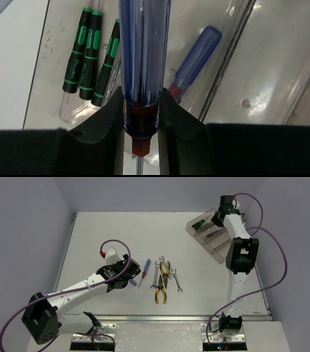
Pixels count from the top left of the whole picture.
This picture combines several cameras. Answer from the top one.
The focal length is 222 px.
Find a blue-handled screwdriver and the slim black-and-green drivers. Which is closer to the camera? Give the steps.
Blue-handled screwdriver: at (142, 34), depth ≈ 8.9 cm
Slim black-and-green drivers: at (87, 54), depth ≈ 24.6 cm
Compare the depths: 8.9 < 24.6
Closer to the camera: blue-handled screwdriver
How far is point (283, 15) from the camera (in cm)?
19.8
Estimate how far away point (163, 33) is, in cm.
9.3
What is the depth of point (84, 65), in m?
0.25
